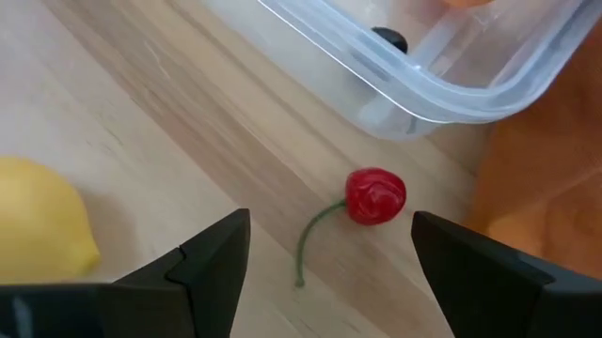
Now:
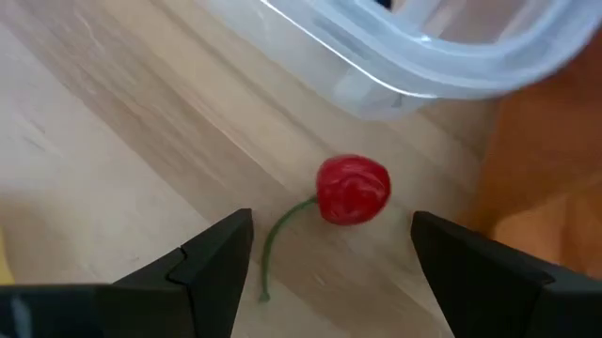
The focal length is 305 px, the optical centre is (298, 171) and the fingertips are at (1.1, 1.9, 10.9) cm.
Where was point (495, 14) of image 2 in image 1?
[486, 65]
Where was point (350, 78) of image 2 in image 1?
[372, 103]
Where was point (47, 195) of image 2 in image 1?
[118, 190]
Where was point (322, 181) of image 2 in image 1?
[352, 186]
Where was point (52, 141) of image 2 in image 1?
[123, 147]
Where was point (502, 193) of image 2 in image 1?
[495, 200]
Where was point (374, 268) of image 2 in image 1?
[390, 263]
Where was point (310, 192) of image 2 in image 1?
[337, 197]
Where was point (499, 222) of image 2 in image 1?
[492, 223]
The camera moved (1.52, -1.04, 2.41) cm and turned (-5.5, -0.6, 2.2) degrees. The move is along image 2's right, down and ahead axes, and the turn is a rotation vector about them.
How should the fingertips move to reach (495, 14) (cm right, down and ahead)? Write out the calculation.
Same point in image 1: (486, 65)
Lens distortion: small
With the camera's turn undone = (486, 65) rotated by (5.5, 0.6, -2.2) degrees = (493, 22)
Shift in y = 22 − 14 = 8 px, too small to triangulate
Depth ≈ 13.9 cm
Right of the camera = (x − centre x) × depth / focal length = (495 − 298) × 13.9 / 305 = 9.0 cm
Down from the camera = (y − centre y) × depth / focal length = (14 − 171) × 13.9 / 305 = -7.2 cm
From the fingertips = (right, down, depth) − fingertips = (9.0, -7.2, 13.9) − (1.1, 1.9, 10.9) = (7.9, -9.1, 3.0) cm
If I closed now, would that point be between the fingertips? no
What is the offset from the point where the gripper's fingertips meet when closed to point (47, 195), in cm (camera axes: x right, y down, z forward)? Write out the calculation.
Same point in image 1: (118, 190)
Lens distortion: small
With the camera's turn undone = (118, 190) rotated by (5.5, 0.6, -2.2) degrees = (123, 167)
Shift in x = 123 − 47 = 76 px
Pixels from centre = 123 − 298 = -175 px
Depth = (focal length × move right − pixels from centre × move ahead) / shift = (305 × 1.52 − (-175) × 2.41) / 76 = (463.6 − (-421.75)) / 76 = 885.35 / 76 = 11.6 cm
Right of the camera = (x − centre x) × depth / focal length = (47 − 298) × 11.6 / 305 = -9.5 cm
Down from the camera = (y − centre y) × depth / focal length = (195 − 171) × 11.6 / 305 = 0.9 cm
From the fingertips = (right, down, depth) − fingertips = (-9.5, 0.9, 11.6) − (1.1, 1.9, 10.9) = (-10.6, -1.0, 0.7) cm
If I closed now, would that point be between the fingertips? no
